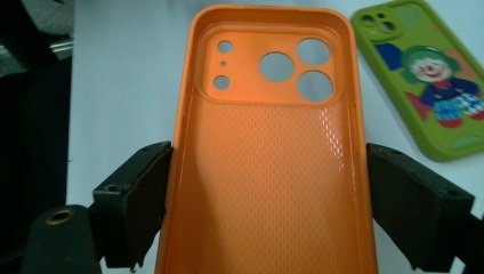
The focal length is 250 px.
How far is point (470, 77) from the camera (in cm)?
19.6
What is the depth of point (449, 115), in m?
0.183
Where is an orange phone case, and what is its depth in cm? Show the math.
Position in the image: (268, 166)
Edges: (174, 139), (364, 139)
Apparent size = 364 - 174 = 190 px
Physical size: about 6.7 cm
Distance = focal length * physical size / apparent size = 250 * 6.7 / 190 = 8.8 cm
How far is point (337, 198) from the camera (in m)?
0.086
